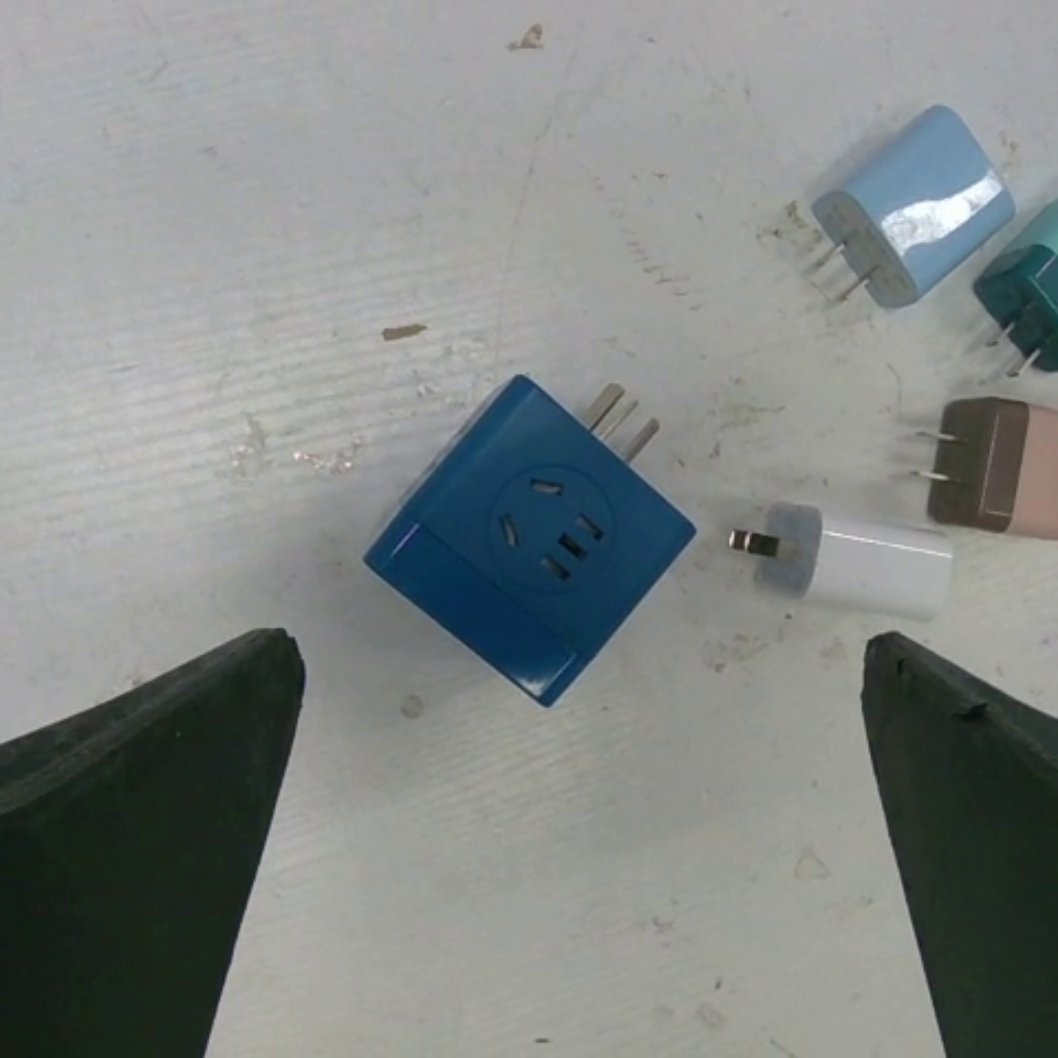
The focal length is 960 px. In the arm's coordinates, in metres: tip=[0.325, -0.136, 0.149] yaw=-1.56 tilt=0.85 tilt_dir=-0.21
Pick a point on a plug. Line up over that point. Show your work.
Plug: at (534, 538)
Spot straight below the gripper: (511, 592)
Error right in the picture ≈ 0.005 m
Error up in the picture ≈ 0.013 m
Picture right, in the arm's axes = (cos(yaw), sin(yaw)) = (cos(-1.56), sin(-1.56)) = (0.011, -1.000)
Picture up, in the arm's axes = (-sin(yaw), cos(yaw)) = (1.000, 0.011)
Move = error right · picture right + error up · picture up = 0.005 · (0.011, -1.000) + 0.013 · (1.000, 0.011) = (0.013, -0.005) m
New position = tip + move = (0.325, -0.136) + (0.013, -0.005) = (0.338, -0.141) m
Length of the move = √(0.013² + (-0.005)²) = 0.014 m
Lined up already (within 0.02 m)? 0.014 < 0.02, so yes
